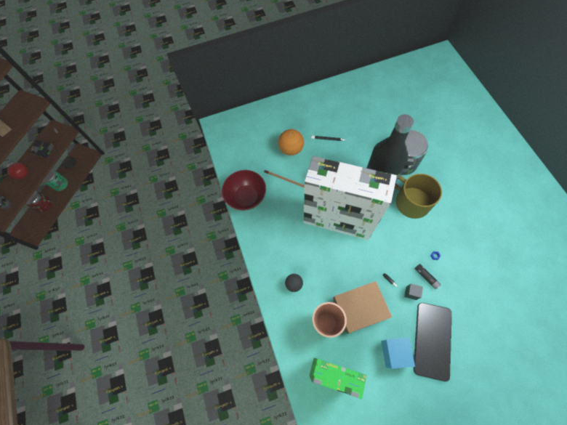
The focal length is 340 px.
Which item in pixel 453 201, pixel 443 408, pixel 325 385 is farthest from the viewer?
pixel 453 201

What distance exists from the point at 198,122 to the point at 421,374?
0.90 meters

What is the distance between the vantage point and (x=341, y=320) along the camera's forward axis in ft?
2.38

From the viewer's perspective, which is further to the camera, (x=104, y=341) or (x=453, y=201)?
(x=104, y=341)

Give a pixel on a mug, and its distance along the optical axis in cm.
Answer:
(418, 193), 89.4 cm

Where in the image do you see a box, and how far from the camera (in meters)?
[338,378], 0.579 meters

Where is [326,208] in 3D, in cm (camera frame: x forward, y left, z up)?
(75.6, -9.5, 0.8)

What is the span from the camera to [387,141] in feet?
2.26

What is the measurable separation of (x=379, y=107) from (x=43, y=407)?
1.79 meters

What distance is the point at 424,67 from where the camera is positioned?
1058mm

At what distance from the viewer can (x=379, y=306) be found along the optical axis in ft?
2.50

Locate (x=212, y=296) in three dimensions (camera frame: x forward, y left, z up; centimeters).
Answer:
(160.8, 33.3, -39.2)

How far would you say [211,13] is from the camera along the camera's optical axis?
2.34 metres

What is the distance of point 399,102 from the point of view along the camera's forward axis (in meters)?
1.01

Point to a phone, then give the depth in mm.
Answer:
[432,342], 753 mm

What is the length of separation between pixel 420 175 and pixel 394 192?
0.283 feet

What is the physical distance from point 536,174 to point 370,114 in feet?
1.52

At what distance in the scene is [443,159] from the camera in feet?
3.06

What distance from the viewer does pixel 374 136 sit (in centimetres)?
97.0

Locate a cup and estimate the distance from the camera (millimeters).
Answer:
[329, 320], 785 millimeters

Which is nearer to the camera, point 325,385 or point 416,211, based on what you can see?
point 325,385
